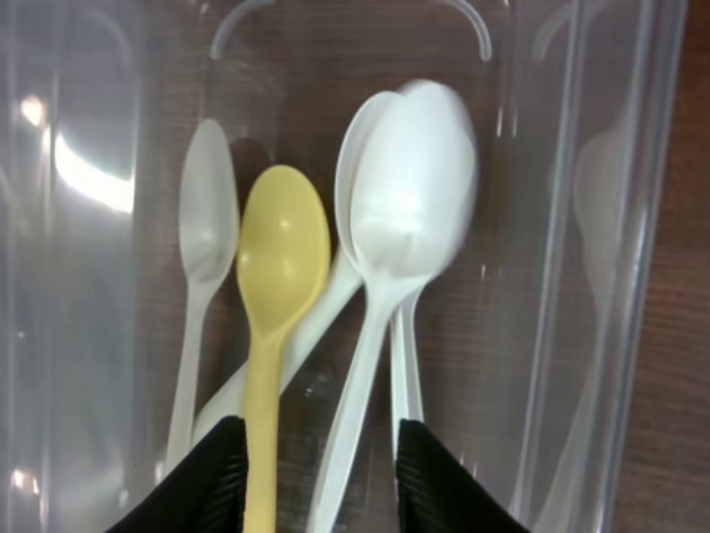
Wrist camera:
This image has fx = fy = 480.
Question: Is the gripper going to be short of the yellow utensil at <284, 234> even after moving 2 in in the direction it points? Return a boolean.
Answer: true

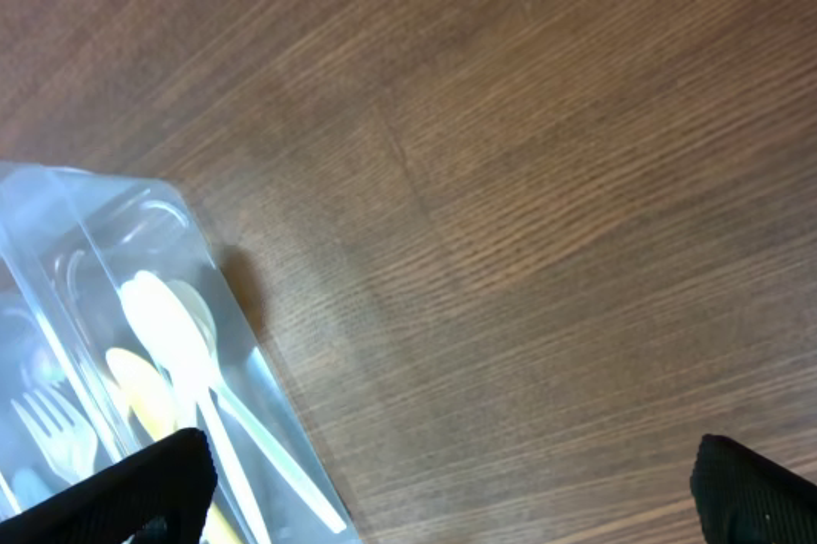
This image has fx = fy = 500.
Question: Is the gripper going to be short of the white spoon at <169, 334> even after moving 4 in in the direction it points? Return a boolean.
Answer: true

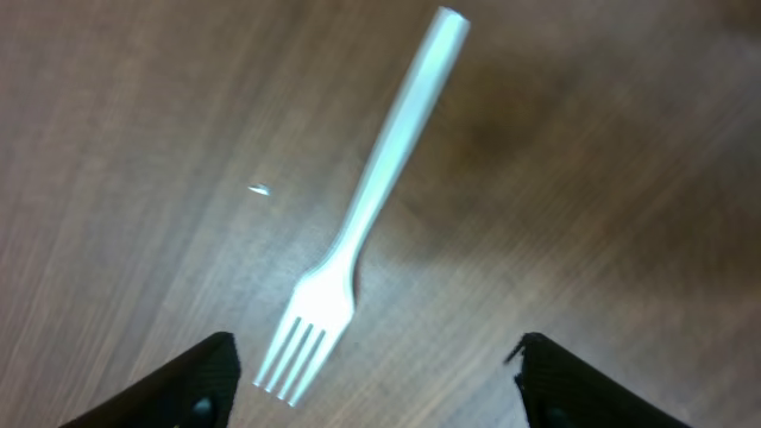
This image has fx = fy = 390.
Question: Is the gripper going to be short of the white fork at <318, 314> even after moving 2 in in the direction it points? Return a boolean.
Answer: true

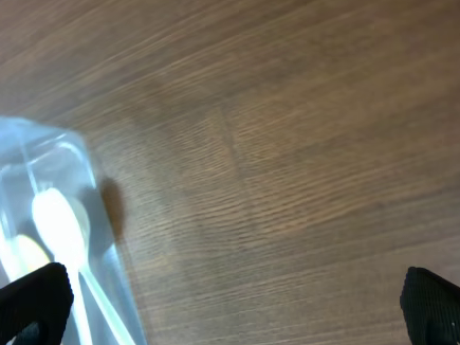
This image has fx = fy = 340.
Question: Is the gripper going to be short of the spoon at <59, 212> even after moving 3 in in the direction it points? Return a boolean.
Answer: true

